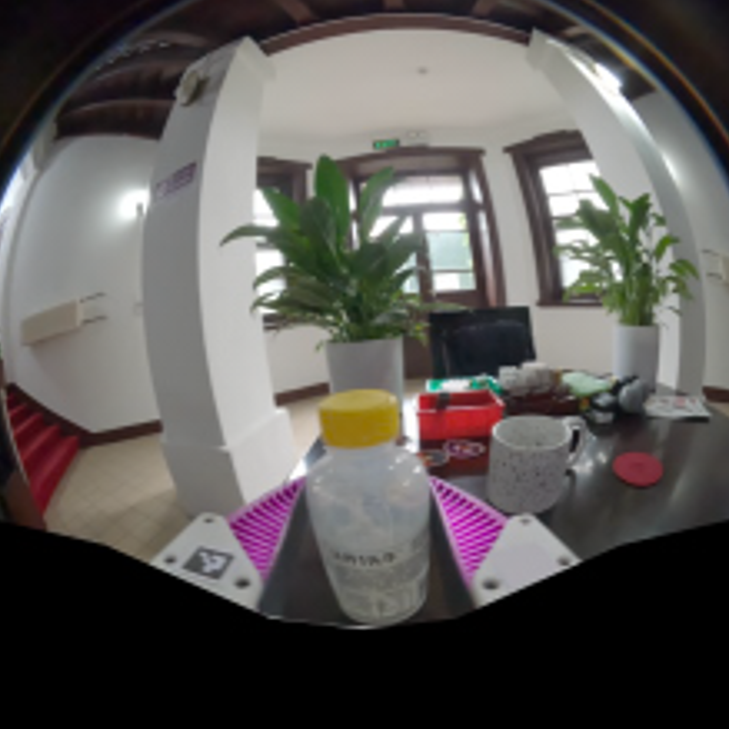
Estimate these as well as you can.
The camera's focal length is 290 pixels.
the mug at (530, 437) z distance from camera = 294 mm
the mug at (530, 437) / the surface at (188, 351) distance = 1206 mm
depth reading for the surface at (594, 437) = 340 mm
the surface at (188, 351) distance from viewpoint = 1051 mm
more distant: the surface at (530, 477) or the surface at (371, 331) = the surface at (371, 331)
the surface at (347, 261) depth (from camera) = 479 mm
